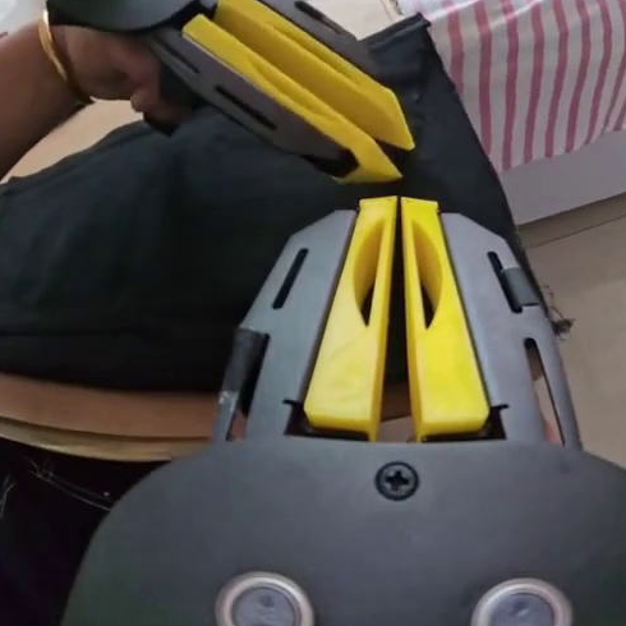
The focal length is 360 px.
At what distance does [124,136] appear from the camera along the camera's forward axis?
0.431 m

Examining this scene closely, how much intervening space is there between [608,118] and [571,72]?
198 mm

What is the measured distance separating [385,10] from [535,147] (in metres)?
0.451

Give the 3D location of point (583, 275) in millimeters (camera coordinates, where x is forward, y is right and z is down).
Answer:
(967, 887, -74)

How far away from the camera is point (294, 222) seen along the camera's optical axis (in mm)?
306

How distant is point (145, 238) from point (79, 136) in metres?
0.389

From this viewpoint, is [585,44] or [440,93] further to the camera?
[585,44]

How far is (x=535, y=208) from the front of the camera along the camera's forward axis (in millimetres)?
922

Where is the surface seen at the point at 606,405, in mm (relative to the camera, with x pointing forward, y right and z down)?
(834, 825, 341)

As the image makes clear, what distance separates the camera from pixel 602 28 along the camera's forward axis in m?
0.350

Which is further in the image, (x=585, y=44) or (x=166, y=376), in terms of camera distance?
(x=585, y=44)

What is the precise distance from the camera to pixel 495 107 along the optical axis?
1.694 ft

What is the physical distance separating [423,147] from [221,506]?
12.81 inches

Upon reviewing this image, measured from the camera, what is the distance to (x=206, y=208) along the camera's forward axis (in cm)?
33.5

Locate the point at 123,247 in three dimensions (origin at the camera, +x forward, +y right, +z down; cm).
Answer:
(34.8, -19.8, -5.5)

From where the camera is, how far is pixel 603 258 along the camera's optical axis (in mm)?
948

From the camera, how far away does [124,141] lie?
0.424 metres

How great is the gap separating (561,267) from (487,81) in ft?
2.644

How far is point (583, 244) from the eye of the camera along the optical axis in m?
0.991

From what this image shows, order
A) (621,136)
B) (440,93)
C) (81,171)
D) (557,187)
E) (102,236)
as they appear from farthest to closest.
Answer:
(557,187)
(621,136)
(81,171)
(102,236)
(440,93)

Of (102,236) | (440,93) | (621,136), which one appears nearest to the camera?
(440,93)

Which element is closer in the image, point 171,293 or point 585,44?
point 171,293

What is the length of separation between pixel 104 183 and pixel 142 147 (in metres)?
0.067
